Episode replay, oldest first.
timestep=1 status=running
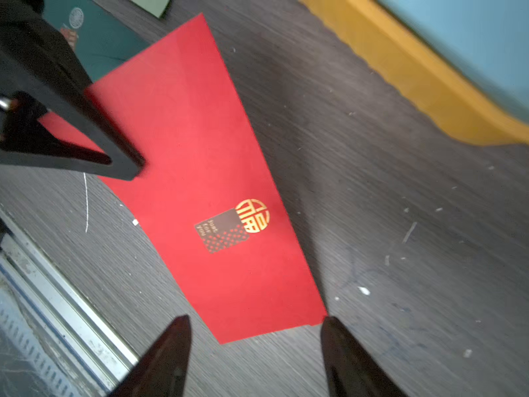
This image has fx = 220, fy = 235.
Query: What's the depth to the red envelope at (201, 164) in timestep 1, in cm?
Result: 14.5 cm
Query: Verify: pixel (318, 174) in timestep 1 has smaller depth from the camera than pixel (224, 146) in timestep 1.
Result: no
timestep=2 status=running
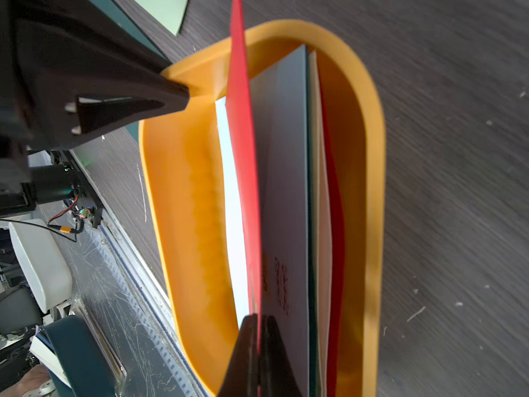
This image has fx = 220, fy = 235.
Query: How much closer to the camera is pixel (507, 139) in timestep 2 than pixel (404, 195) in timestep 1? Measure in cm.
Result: 6.6 cm
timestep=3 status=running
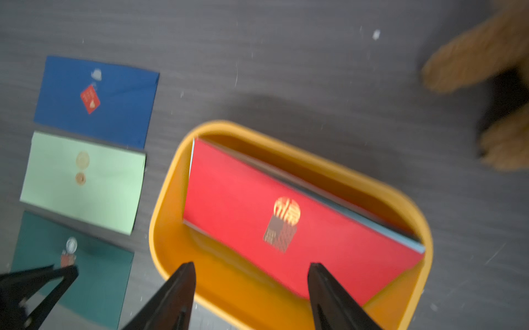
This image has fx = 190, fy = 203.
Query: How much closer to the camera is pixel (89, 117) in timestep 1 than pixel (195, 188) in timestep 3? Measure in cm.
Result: 8.2 cm
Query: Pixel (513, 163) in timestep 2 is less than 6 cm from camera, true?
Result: no
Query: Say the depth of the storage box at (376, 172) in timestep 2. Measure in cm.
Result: 8.2 cm
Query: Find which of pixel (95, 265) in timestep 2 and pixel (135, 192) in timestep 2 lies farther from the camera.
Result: pixel (95, 265) in timestep 2
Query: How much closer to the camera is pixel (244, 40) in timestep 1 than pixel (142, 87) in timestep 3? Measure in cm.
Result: 8.1 cm
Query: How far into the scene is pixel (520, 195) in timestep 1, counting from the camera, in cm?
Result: 15.4 cm
